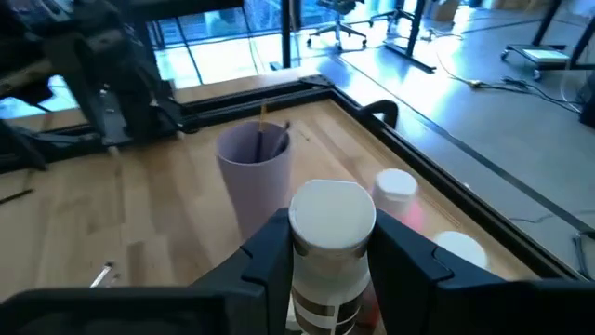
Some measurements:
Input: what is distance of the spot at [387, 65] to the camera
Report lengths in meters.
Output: Roughly 2.96 meters.
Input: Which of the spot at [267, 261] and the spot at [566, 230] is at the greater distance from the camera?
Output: The spot at [566, 230].
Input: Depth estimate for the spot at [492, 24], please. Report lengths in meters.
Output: Roughly 4.11 meters.
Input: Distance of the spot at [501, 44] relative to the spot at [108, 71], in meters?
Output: Roughly 4.28 meters.
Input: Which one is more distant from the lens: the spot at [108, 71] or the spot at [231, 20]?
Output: The spot at [231, 20].
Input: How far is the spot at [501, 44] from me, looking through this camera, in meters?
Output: Roughly 3.49 meters.
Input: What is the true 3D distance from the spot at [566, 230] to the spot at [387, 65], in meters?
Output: Roughly 2.06 meters.
